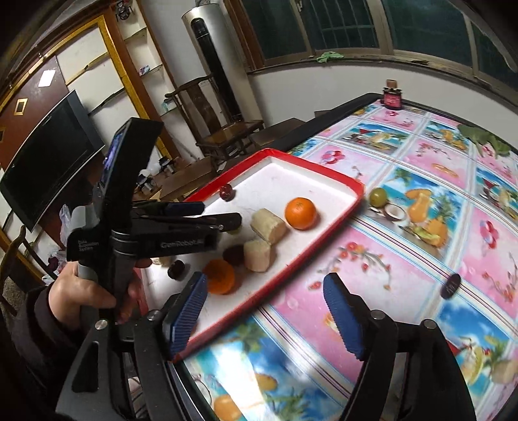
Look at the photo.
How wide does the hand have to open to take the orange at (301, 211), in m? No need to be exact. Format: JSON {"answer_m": 0.04}
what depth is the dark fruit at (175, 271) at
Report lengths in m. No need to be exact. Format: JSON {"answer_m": 0.23}
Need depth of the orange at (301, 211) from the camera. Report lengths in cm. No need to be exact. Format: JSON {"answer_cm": 22}
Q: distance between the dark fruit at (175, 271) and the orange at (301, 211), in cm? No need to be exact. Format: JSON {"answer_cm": 17}
